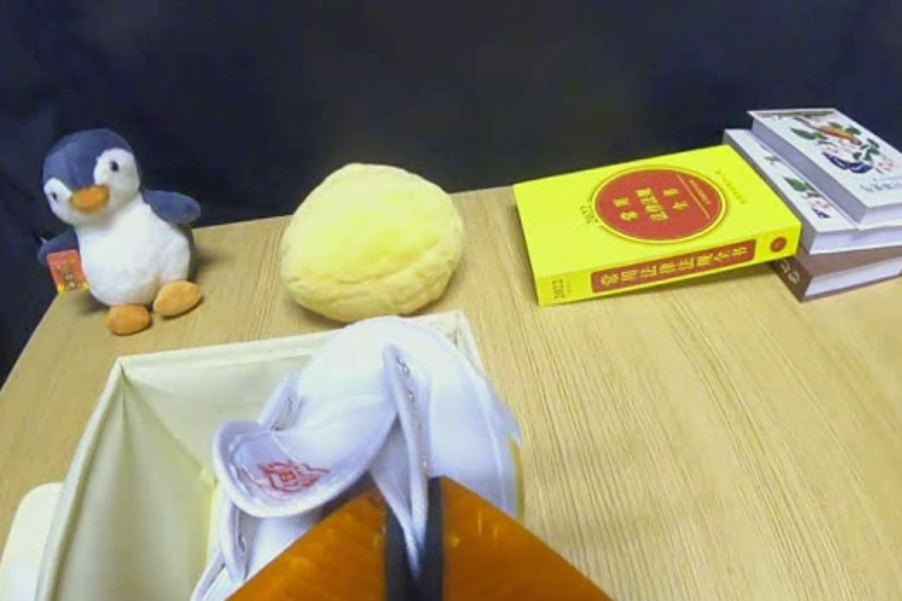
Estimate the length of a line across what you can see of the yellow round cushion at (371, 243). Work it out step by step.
Real span ≈ 15.6 cm
Edge pixels: (281, 243), (464, 243)
Span in pixels = 464 − 281 = 183 px
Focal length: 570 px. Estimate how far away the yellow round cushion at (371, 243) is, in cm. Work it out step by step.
Distance = focal length × real span / span in pixels = 570 × 15.6 / 183 = 48.6 cm
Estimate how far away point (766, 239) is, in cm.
44.2
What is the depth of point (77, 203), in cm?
45.5
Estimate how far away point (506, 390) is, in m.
0.42
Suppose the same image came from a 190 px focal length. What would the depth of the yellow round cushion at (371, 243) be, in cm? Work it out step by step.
Distance = focal length × real span / span in pixels = 190 × 15.6 / 183 = 16.2 cm
